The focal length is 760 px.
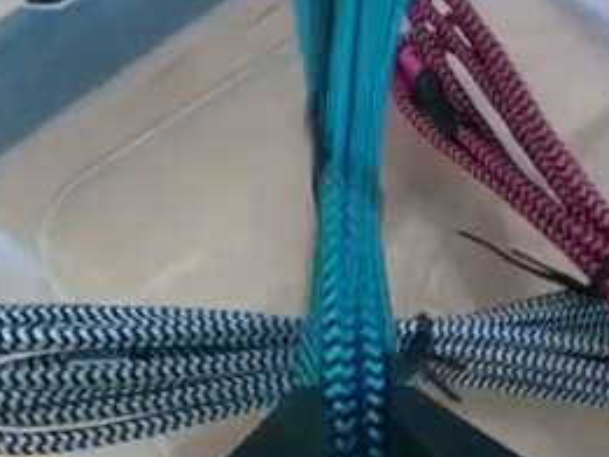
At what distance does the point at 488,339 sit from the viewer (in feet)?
0.47

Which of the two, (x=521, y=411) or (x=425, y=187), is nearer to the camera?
(x=521, y=411)

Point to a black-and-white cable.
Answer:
(145,364)

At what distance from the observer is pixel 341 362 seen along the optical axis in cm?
10.4

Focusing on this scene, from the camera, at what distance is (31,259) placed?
19.0cm

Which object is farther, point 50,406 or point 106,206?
point 106,206

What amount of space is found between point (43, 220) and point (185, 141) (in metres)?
0.04

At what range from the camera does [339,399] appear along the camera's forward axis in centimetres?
10.1

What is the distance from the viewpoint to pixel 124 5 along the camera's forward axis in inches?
7.83

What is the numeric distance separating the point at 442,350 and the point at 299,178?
7.4 centimetres

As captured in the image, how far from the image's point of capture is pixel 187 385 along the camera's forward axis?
4.83 inches

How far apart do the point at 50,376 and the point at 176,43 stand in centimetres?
12.2

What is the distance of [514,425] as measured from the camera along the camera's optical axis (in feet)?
0.56

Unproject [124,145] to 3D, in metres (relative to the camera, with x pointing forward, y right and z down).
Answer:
(0.202, -0.048, -0.022)

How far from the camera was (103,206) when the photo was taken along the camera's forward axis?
7.70 inches

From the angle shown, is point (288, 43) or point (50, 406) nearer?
point (50, 406)

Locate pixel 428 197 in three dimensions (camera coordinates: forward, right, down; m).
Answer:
(0.193, 0.031, -0.008)
